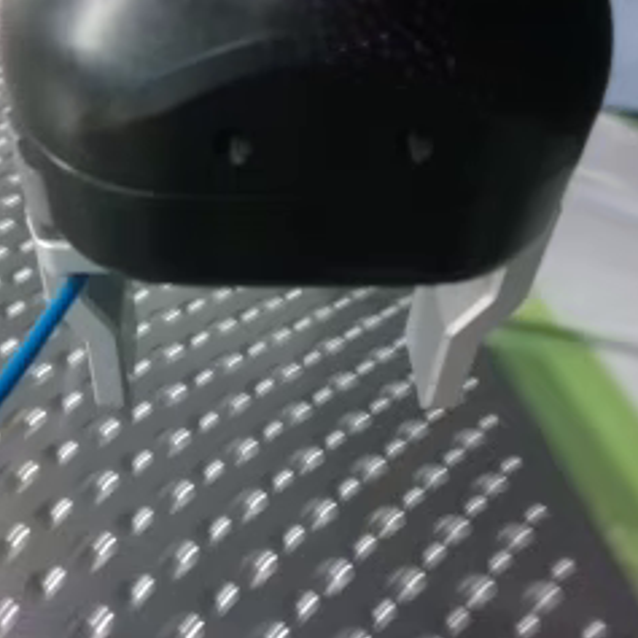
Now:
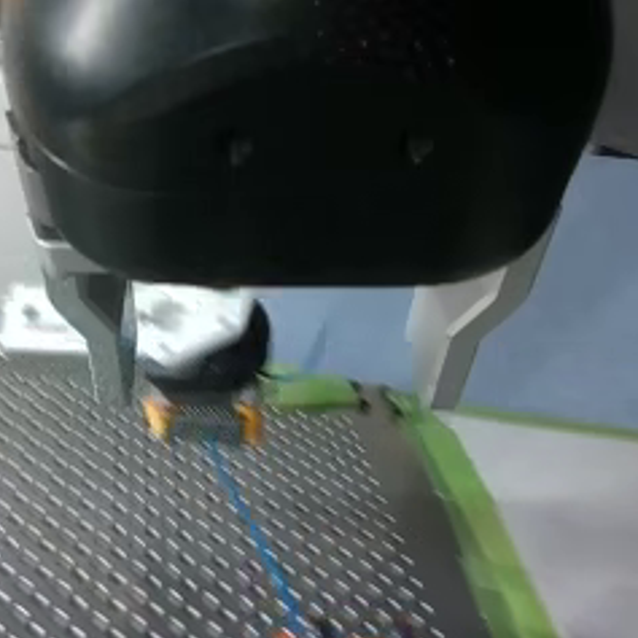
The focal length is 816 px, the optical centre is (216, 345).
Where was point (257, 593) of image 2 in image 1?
hidden
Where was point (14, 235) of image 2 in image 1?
out of view
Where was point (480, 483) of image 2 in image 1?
hidden
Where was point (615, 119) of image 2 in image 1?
out of view
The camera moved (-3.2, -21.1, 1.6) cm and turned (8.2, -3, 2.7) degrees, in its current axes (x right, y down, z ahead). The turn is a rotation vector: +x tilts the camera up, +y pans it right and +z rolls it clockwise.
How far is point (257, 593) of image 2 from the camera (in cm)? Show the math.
Match in image 1: hidden, so can't triangulate
Depth by eye ≈ 46.6 cm
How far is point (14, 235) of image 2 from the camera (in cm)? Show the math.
Match in image 1: out of view, so can't triangulate
Depth by eye ≈ 108.9 cm
